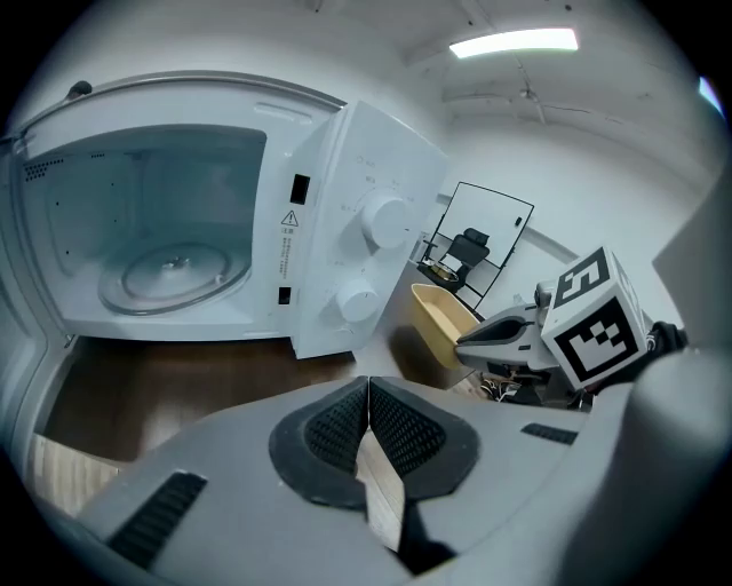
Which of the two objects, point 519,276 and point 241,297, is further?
point 519,276

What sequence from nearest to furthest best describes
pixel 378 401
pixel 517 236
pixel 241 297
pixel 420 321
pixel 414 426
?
pixel 414 426, pixel 378 401, pixel 241 297, pixel 420 321, pixel 517 236

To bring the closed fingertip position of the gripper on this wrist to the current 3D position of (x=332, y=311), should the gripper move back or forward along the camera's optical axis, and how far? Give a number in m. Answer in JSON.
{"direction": "forward", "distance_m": 0.057}

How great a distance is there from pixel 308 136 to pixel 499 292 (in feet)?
8.948

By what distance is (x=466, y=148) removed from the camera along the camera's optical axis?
2.167 meters

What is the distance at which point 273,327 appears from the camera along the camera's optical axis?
0.188 metres

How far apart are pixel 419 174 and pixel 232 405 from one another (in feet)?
0.895

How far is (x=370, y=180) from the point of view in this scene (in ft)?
0.347

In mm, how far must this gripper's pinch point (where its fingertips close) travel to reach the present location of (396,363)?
163

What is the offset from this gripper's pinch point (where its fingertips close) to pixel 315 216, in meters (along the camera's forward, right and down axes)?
(0.003, -0.045, -0.107)

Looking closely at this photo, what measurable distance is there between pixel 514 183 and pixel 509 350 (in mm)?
2924

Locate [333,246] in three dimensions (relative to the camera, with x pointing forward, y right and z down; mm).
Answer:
(126, -26, -35)

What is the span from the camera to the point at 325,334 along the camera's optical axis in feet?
0.606

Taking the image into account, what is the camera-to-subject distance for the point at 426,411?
0.209 feet

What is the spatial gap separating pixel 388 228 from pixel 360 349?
19.4 centimetres

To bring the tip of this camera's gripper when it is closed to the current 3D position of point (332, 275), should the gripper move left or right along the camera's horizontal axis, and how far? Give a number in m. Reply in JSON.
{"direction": "left", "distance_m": 0.037}

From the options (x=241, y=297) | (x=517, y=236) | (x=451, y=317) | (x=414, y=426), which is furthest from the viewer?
(x=517, y=236)

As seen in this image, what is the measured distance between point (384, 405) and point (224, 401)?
0.558ft

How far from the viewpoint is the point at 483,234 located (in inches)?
76.16

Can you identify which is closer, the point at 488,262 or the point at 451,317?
the point at 451,317

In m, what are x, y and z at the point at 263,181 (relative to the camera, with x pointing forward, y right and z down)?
(0.102, -0.075, -0.081)

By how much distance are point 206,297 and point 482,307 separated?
2830 millimetres

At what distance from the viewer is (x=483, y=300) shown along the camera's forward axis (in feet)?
7.380

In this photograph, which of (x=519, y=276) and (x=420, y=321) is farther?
(x=519, y=276)

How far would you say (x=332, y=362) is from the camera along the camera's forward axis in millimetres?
221

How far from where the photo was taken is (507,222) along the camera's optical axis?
72.36 inches

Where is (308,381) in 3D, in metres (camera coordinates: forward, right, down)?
(0.188, -0.071, 0.107)
